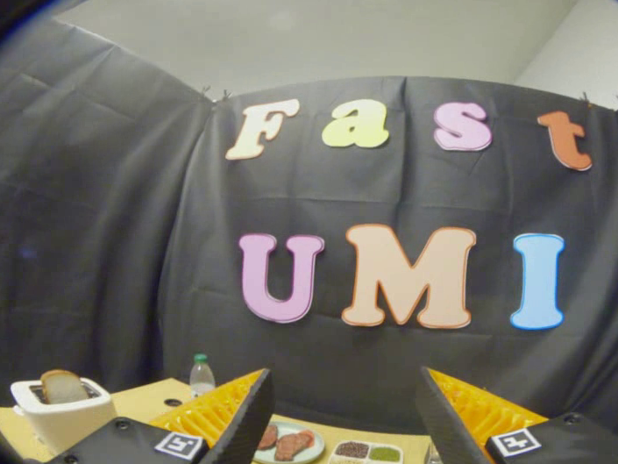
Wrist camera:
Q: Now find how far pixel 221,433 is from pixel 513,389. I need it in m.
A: Around 0.824 metres.
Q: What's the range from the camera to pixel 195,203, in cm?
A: Maybe 112.2 centimetres.
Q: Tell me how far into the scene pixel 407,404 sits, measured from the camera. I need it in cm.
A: Roughly 62.3 centimetres.
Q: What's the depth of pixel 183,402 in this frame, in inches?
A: Depth: 25.8 inches.
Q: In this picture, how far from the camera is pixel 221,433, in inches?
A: 2.9 inches or so.
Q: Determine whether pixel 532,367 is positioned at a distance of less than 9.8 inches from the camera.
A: no
